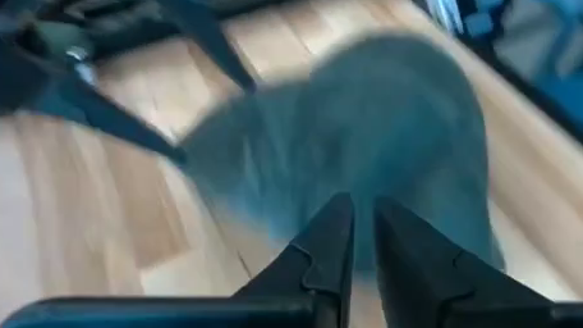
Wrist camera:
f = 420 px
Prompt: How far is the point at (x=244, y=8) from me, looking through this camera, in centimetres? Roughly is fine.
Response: approx. 40 cm

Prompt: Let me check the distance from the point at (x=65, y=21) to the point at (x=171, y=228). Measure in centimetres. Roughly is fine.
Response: approx. 22 cm

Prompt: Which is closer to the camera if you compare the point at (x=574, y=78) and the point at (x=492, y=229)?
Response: the point at (x=492, y=229)

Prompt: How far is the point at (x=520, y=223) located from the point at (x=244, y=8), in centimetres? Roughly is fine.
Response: approx. 31 cm

